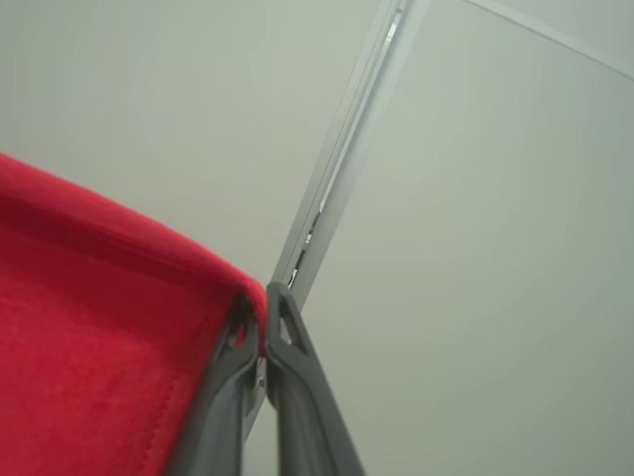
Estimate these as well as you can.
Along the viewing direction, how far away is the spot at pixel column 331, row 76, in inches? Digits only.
25.4
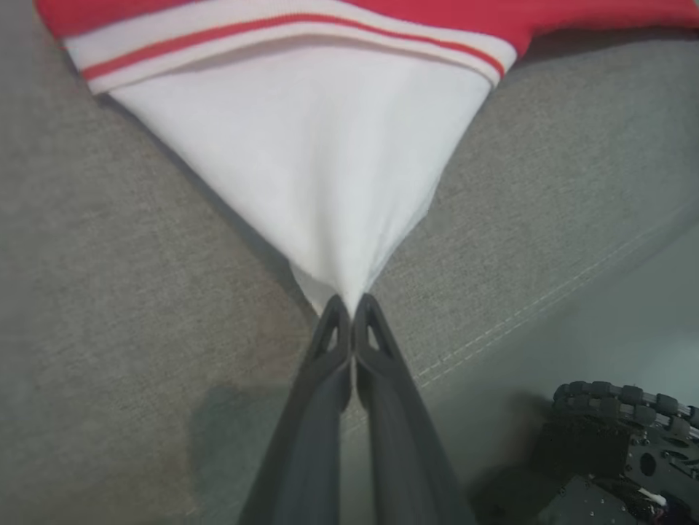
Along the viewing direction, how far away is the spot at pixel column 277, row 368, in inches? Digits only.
5.2
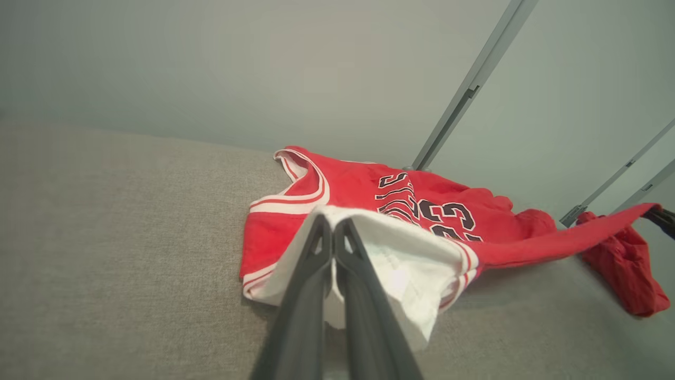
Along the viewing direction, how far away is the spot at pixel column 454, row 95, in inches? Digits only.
25.8
